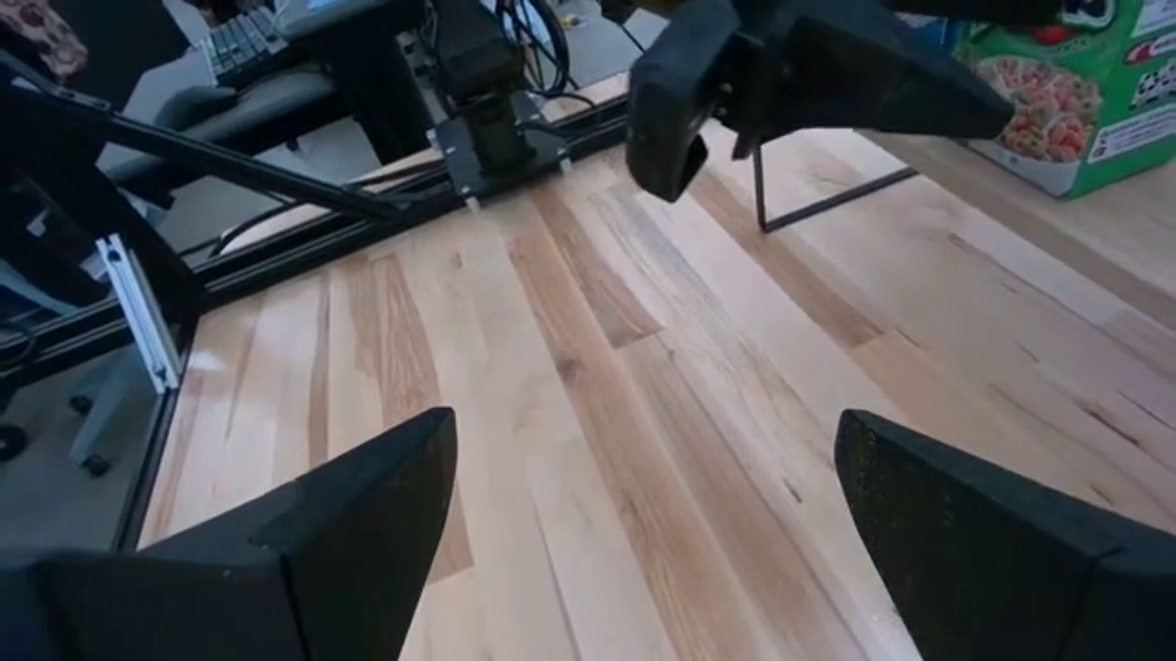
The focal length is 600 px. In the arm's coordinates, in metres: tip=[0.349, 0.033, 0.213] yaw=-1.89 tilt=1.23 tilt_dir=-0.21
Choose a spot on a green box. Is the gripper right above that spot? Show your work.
Green box: pixel (1085, 70)
Where the gripper would land: below the image
Gap right in the image ≈ 0.151 m
Gap up in the image ≈ 0.136 m
Image right, in the arm's axes = (cos(yaw), sin(yaw)) = (cos(-1.89), sin(-1.89)) = (-0.314, -0.949)
Image up, in the arm's axes = (-sin(yaw), cos(yaw)) = (0.949, -0.314)
Move = gap right · image right + gap up · image up = 0.151 · (-0.314, -0.949) + 0.136 · (0.949, -0.314) = (0.082, -0.186) m
Target = tip + move = (0.349, 0.033) + (0.082, -0.186) = (0.431, -0.153) m
Length of the move = √(0.082² + (-0.186)²) = 0.203 m
Lined up (within 0.02 m)? 0.203 ≥ 0.02, so no
